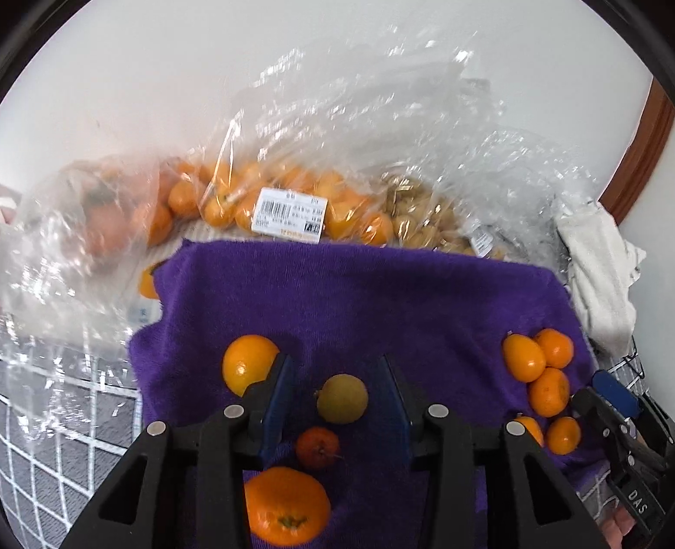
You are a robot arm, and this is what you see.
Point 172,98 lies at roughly 18.7 centimetres from the camera.
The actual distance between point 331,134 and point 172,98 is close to 17.2 centimetres.
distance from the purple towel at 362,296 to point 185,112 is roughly 25.1 centimetres
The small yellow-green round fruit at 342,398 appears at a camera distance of 12.4 centimetres.
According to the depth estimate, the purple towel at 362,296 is 18.1 centimetres from the camera.
